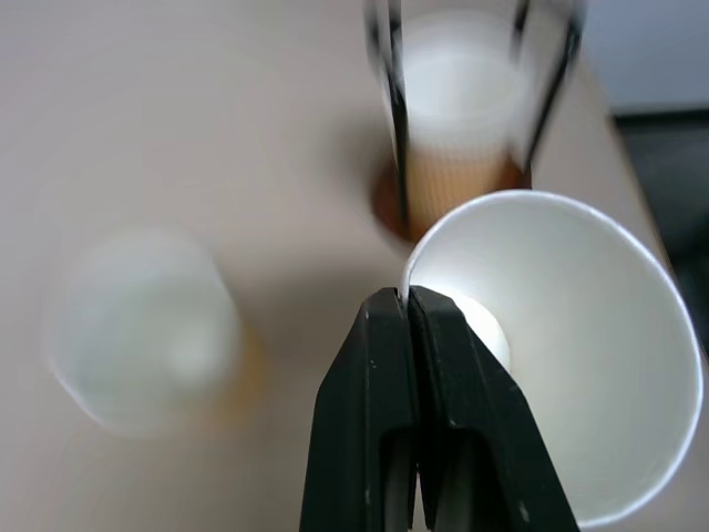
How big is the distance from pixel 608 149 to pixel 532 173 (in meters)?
0.057

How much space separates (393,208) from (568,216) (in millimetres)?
176

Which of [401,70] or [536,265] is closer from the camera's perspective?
[536,265]

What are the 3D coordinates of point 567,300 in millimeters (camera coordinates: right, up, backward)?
(63, -9, -128)

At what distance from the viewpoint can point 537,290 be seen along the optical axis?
13.6cm

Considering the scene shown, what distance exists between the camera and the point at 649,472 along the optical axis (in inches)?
3.45

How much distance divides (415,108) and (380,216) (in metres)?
0.088

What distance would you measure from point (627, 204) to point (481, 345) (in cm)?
25.8

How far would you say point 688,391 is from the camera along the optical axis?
92mm

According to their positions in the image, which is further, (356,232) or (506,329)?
(356,232)

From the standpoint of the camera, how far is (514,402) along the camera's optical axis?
62mm

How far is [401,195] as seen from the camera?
248 millimetres

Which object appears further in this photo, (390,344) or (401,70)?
(401,70)

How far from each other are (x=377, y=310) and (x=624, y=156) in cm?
28.1

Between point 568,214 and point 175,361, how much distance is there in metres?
0.222

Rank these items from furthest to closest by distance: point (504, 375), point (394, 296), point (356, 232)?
1. point (356, 232)
2. point (394, 296)
3. point (504, 375)

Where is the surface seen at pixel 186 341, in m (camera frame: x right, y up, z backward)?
(-0.099, -0.043, -0.254)

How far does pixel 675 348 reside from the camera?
97mm

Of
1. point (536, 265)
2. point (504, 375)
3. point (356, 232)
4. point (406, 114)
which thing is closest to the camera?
point (504, 375)

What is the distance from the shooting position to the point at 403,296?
0.298 feet

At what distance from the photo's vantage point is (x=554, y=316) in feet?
0.442

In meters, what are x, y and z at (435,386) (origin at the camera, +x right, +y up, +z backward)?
(0.012, -0.017, -0.063)

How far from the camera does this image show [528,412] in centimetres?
6.1
